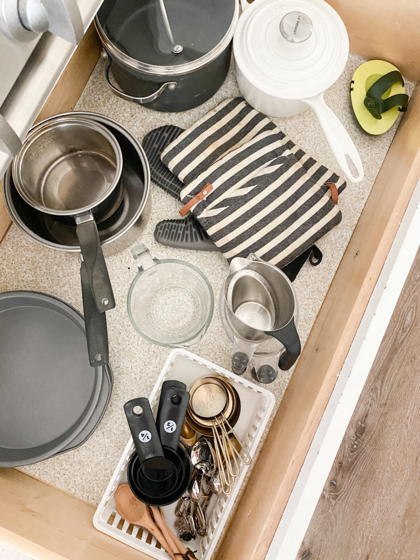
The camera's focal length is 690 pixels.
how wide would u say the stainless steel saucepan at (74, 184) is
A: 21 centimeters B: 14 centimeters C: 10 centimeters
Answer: B
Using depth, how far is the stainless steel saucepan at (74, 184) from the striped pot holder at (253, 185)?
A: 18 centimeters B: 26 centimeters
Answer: B
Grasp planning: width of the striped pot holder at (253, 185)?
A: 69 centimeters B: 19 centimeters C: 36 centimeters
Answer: B
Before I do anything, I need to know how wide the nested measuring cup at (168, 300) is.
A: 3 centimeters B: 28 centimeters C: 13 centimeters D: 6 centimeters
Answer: C
